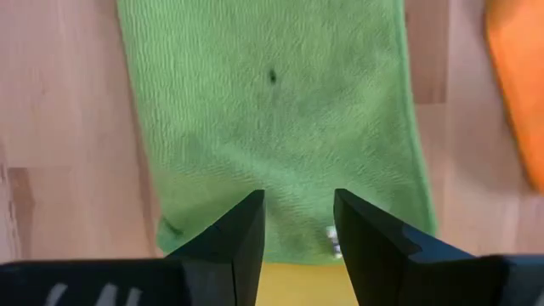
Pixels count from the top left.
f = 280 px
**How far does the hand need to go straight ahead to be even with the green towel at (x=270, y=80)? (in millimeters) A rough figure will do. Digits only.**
54

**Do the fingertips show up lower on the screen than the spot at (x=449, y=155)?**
yes

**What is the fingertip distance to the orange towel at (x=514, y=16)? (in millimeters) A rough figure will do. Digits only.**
147

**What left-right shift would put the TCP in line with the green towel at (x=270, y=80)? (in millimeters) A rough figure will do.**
left by 14

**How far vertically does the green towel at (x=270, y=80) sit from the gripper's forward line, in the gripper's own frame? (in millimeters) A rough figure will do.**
up by 41

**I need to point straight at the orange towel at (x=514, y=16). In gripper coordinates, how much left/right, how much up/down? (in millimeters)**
right by 112 / up by 73

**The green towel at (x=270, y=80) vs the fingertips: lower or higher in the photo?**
higher

